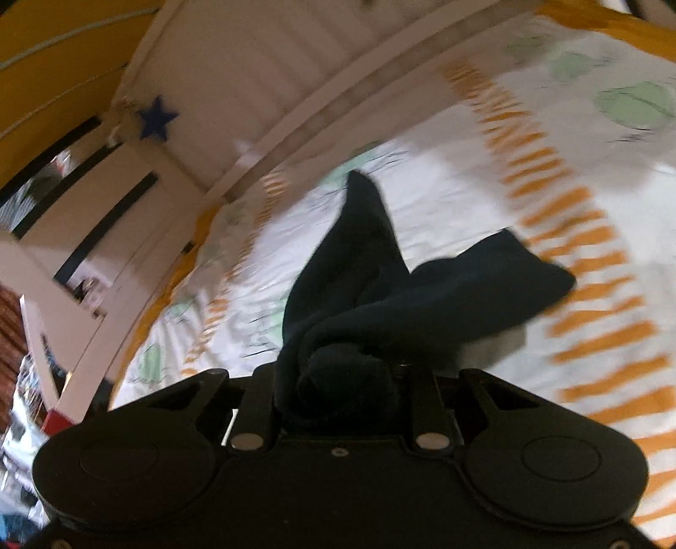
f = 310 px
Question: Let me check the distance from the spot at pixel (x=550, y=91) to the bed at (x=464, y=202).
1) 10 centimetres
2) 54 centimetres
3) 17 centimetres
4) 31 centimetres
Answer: 4)

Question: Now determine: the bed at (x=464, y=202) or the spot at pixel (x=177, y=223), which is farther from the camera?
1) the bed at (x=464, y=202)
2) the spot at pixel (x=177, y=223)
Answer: 2)

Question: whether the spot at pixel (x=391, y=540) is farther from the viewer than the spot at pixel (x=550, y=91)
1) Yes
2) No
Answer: 2)

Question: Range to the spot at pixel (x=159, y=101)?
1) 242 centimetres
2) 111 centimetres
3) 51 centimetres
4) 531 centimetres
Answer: 2)

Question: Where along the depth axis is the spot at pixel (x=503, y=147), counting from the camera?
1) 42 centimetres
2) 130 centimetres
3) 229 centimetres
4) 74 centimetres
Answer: 1)

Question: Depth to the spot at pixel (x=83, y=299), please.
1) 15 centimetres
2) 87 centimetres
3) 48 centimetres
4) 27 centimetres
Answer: 2)

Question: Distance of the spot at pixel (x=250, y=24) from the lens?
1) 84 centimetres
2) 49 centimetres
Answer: 1)

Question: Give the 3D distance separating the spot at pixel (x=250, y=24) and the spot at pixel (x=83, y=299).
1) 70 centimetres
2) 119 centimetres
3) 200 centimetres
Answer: 2)

